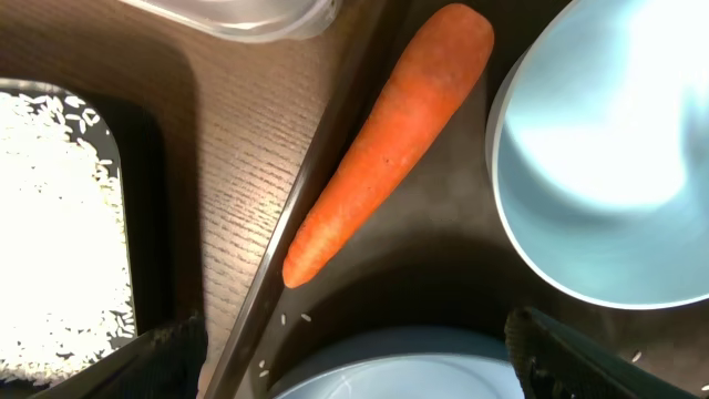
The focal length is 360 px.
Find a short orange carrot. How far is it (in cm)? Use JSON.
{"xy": [441, 62], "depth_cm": 12.8}
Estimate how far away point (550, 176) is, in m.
0.17
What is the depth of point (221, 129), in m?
0.17
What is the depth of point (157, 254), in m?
0.17
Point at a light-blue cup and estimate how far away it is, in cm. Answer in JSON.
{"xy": [599, 121], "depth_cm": 15.8}
